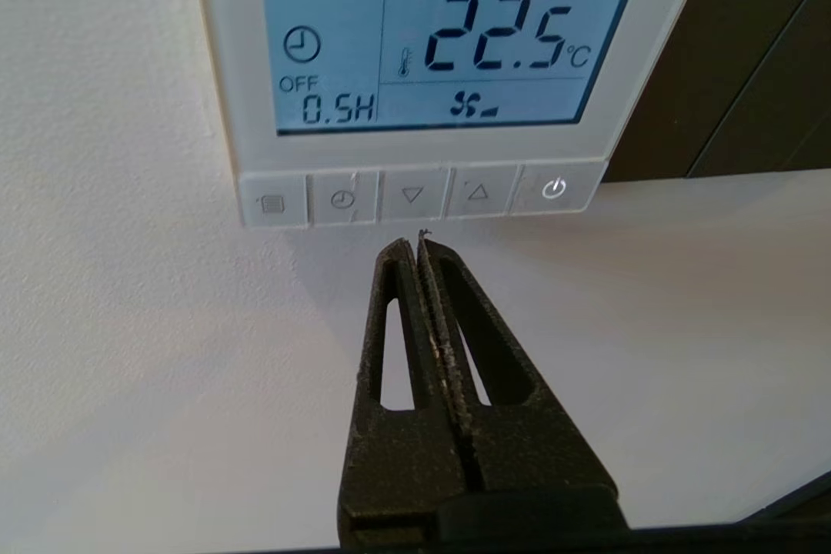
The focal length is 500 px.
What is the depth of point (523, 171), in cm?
10.3
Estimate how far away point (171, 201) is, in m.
0.127
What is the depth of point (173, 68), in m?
0.104
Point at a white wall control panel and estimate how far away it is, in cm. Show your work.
Pixel: (423, 149)
Edge pixels: (222, 113), (630, 113)
Size in the image = 630 - 222 = 408 px
Physical size: about 7.8 cm
Depth = focal length * physical size / size in the image = 500 * 7.8 / 408 = 9.6 cm
